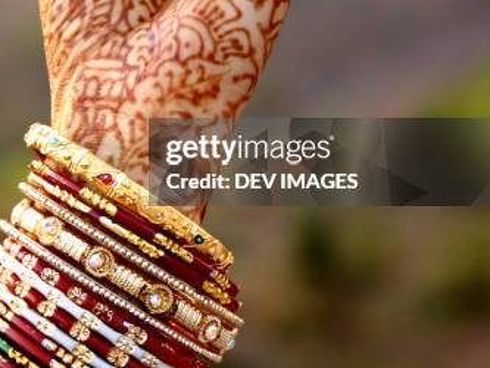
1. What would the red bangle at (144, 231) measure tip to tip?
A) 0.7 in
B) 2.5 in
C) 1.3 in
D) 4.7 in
B
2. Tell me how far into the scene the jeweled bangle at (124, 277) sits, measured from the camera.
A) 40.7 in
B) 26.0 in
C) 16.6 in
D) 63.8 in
C
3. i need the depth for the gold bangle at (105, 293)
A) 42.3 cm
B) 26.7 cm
A
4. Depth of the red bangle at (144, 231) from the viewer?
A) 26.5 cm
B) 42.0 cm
B
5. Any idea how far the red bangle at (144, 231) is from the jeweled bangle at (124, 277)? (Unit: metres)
0.013 m
